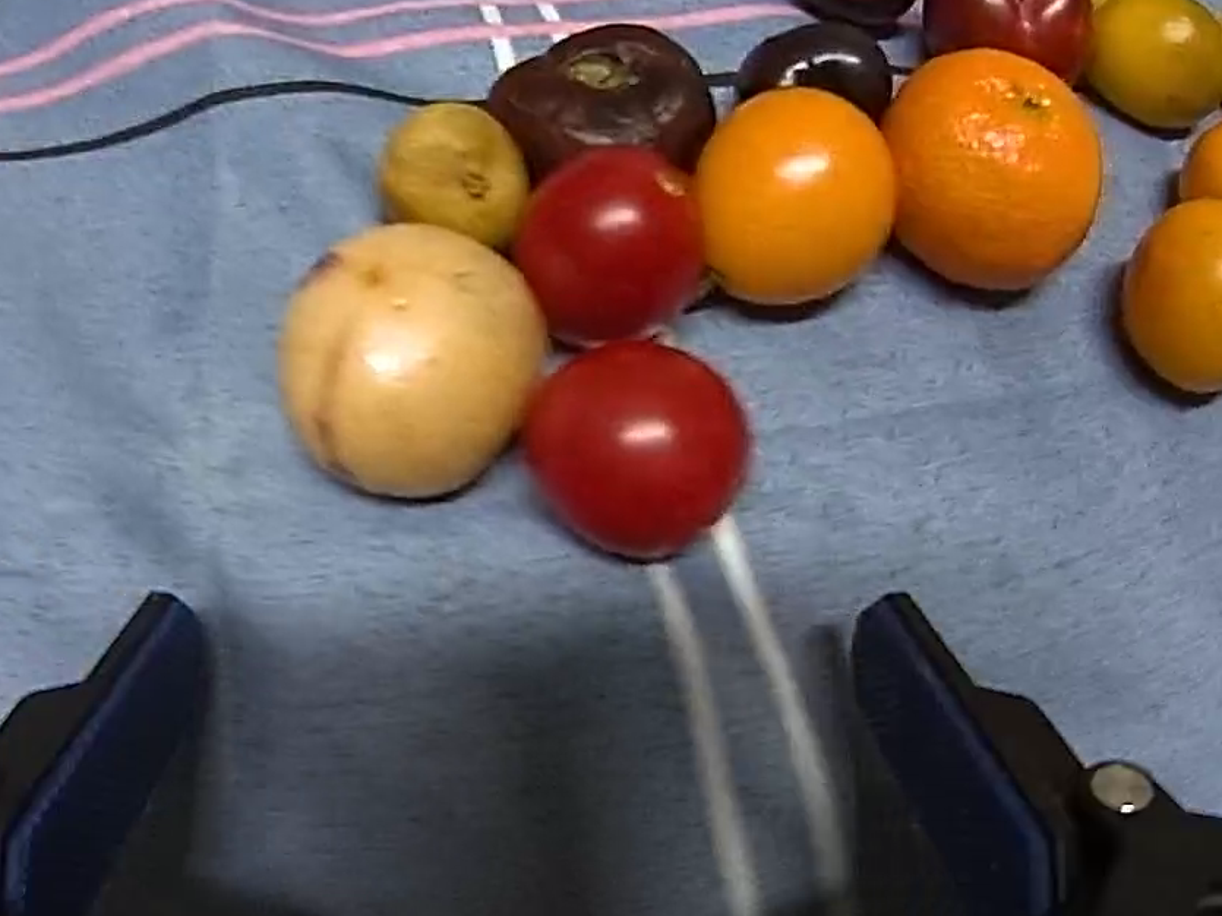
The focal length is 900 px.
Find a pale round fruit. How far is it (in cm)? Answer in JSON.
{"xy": [409, 357], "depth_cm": 12.0}
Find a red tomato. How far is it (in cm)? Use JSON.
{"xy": [634, 445], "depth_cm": 11.7}
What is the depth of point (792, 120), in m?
0.141
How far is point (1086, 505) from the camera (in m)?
0.136
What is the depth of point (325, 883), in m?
0.104
